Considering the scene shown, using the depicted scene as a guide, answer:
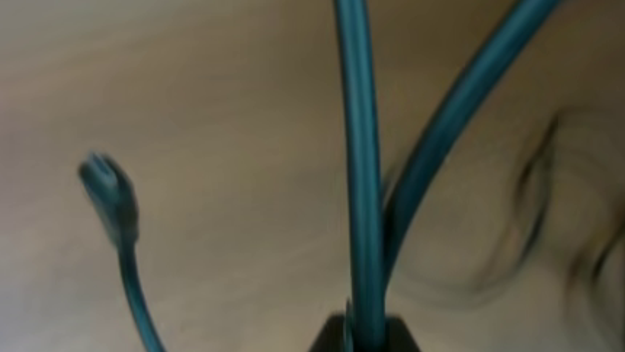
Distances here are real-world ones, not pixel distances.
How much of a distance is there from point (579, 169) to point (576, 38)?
0.163 metres

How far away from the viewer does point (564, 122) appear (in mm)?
428

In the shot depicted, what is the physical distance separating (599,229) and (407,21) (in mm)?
270

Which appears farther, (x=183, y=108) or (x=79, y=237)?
(x=183, y=108)

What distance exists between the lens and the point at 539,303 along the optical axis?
0.355 meters

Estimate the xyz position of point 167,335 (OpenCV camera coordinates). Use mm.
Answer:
(-98, 110, 340)

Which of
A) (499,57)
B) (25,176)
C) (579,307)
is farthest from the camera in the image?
(25,176)

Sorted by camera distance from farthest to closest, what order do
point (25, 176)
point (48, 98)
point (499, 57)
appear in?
point (48, 98), point (25, 176), point (499, 57)

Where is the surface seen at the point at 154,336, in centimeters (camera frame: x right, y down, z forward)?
(-10.7, 11.0, 34.0)

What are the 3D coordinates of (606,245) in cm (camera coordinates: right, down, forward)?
(25.2, 6.0, 37.7)

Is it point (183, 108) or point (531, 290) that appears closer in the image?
point (531, 290)

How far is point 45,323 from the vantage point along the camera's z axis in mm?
341

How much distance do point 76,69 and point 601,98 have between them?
494 mm

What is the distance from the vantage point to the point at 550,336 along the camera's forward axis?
0.345 meters

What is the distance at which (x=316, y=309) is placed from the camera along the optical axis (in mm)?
350

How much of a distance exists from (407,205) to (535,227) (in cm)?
34.8

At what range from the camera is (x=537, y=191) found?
0.397 metres

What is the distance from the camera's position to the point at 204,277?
14.07 inches

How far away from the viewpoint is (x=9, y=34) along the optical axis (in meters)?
0.411

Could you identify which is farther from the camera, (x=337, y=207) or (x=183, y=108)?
(x=183, y=108)

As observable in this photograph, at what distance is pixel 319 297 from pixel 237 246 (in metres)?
0.073

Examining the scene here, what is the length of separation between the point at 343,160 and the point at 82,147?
0.688 ft

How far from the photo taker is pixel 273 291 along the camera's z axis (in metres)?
0.354
